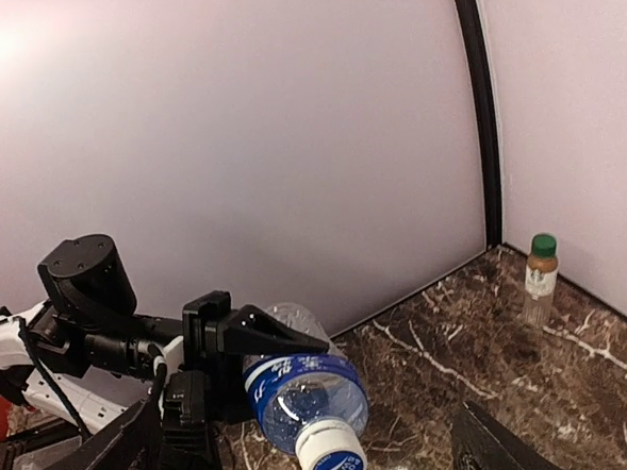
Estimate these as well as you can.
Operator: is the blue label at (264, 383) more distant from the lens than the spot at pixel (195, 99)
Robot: Nope.
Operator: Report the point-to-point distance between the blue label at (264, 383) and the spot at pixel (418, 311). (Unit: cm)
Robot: 52.4
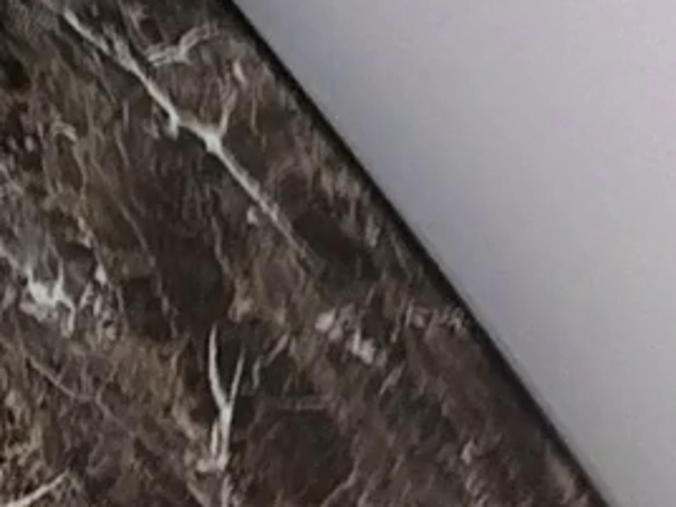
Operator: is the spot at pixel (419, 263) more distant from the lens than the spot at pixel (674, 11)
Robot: Yep.
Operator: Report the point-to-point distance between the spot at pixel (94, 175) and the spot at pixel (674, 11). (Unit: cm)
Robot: 34.2
